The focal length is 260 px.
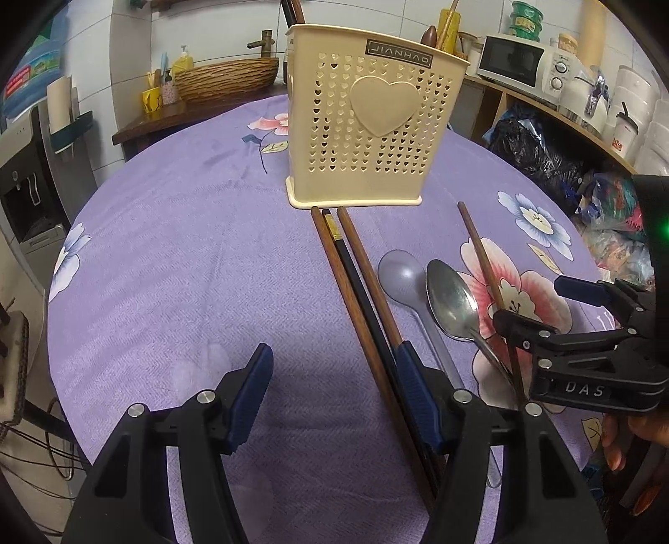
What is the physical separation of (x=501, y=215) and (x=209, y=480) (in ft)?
1.141

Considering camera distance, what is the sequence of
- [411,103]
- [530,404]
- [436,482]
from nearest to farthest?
[530,404] → [436,482] → [411,103]

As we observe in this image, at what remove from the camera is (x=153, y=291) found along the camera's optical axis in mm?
143

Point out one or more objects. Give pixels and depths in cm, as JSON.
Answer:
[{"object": "woven purple cloth", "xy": [176, 268], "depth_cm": 15.8}, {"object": "grey spoon", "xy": [404, 278], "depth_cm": 16.0}, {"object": "steel spoon", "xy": [454, 304], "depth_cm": 14.9}, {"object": "utensil holder", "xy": [368, 126], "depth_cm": 16.8}, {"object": "chopsticks", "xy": [356, 289], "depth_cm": 16.1}]

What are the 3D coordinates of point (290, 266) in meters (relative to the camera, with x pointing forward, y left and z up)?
(0.171, 0.030, 0.010)

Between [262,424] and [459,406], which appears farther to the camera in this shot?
[262,424]

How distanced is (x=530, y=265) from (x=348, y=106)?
22.7 cm

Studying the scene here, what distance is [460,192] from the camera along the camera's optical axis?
0.921ft

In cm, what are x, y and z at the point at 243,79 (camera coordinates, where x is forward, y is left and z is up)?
(57.2, 28.1, 61.9)

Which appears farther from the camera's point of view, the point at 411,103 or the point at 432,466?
the point at 411,103

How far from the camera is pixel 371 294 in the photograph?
0.161 meters

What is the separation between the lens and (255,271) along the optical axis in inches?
6.47

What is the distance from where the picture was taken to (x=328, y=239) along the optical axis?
18.7cm

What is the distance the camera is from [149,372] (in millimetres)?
108

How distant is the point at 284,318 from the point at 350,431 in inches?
2.85

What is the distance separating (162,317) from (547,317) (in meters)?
0.292

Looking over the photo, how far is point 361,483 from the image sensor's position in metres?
0.090

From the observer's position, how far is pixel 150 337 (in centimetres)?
12.2
